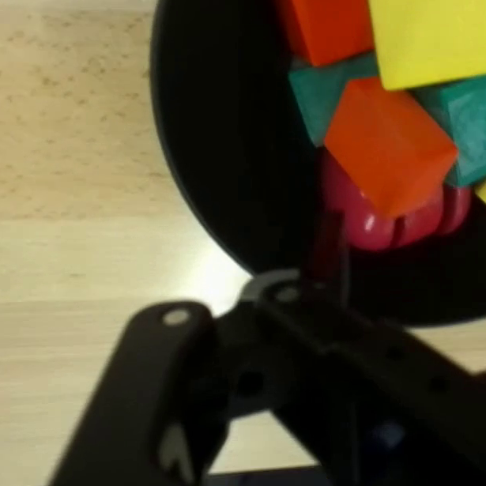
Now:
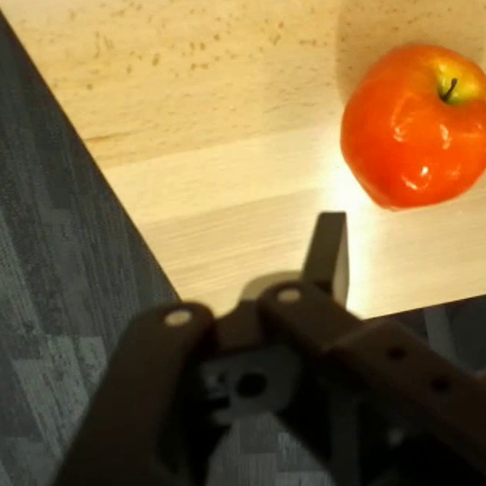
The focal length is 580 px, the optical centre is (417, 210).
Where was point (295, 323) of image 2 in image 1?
on the gripper
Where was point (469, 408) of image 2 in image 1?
on the gripper
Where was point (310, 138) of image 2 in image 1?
out of view
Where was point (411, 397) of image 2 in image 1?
on the gripper
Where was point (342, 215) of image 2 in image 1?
moved
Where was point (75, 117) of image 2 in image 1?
out of view
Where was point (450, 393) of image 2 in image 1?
on the gripper
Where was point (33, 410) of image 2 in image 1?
out of view
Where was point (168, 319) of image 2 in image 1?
on the gripper
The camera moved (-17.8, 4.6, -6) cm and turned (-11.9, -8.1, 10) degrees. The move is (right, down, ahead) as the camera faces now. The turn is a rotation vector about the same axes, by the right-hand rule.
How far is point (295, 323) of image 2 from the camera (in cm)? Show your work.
Match in image 1: it moves with the camera, so can't triangulate
Depth ≈ 10.4 cm
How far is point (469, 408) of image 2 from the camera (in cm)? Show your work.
Match in image 1: it moves with the camera, so can't triangulate
Depth ≈ 7.5 cm
